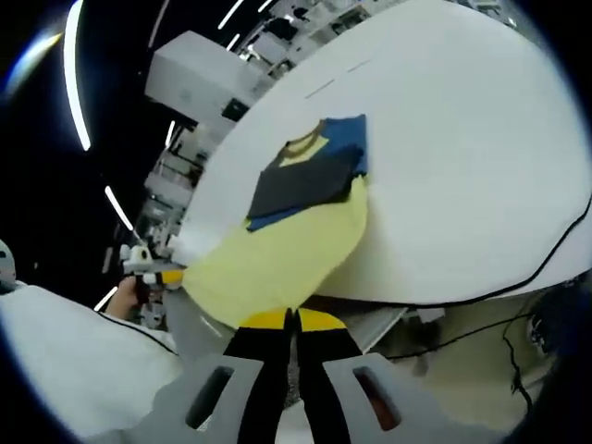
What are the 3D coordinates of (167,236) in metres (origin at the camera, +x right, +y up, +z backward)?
(-3.543, -0.392, -4.775)

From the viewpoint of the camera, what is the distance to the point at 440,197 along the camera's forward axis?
0.544 ft

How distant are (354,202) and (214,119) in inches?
137.28

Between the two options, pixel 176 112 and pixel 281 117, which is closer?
pixel 281 117

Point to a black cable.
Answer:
(539,270)

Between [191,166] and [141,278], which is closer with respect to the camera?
[141,278]

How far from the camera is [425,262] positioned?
0.524ft

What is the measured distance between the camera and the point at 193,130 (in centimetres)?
320.4

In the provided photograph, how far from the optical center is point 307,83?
622 millimetres

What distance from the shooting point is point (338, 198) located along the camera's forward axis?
26.4 centimetres

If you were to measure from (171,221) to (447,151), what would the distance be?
19.951ft

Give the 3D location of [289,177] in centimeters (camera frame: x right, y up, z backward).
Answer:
(-0.5, 9.0, -38.1)

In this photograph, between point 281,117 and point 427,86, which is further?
point 281,117

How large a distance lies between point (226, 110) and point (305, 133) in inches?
97.14

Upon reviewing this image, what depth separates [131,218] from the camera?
447.6cm

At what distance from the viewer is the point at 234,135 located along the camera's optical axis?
51.15 inches

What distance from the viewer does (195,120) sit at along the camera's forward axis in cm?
296.2

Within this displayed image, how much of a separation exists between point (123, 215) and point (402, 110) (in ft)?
21.877

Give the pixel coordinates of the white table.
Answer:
(462,166)
